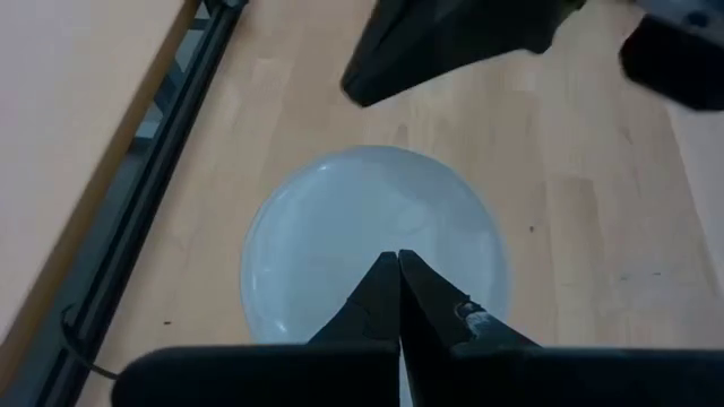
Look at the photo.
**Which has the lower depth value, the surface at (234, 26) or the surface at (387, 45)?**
The surface at (387, 45)

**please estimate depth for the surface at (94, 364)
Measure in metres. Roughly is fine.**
0.26 m

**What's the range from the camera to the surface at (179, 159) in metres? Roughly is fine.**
0.33 m

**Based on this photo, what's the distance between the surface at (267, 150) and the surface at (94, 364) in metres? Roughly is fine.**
0.21 m

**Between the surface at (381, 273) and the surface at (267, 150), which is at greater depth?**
The surface at (267, 150)

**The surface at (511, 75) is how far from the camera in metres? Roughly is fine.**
0.36 m

